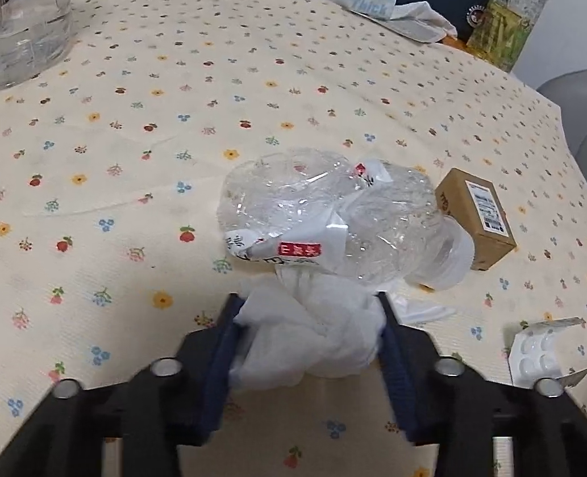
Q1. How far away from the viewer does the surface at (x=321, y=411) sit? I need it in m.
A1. roughly 0.113 m

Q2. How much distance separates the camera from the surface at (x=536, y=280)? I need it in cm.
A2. roughly 17.5 cm

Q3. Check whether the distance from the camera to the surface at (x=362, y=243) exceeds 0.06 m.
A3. yes

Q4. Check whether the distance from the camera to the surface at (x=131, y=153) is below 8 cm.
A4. no

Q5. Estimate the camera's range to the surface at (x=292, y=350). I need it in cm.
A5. roughly 9.6 cm

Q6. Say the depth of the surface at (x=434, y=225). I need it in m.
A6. roughly 0.131 m

